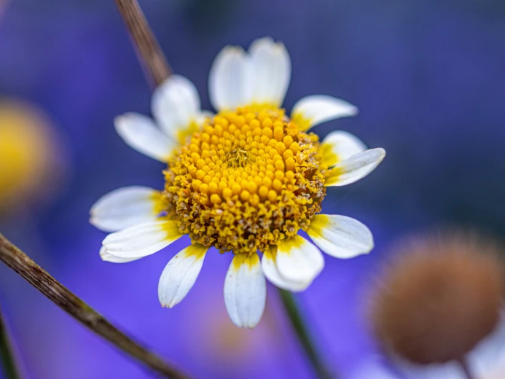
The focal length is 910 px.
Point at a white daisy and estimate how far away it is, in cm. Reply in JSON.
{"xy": [237, 182], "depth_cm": 6.6}
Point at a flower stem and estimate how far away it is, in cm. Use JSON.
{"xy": [304, 336], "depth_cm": 7.5}
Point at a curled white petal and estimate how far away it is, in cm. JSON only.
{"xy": [142, 239], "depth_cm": 6.6}
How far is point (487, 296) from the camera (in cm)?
8.0
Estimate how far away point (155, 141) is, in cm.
7.7
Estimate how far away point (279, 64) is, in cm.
7.5
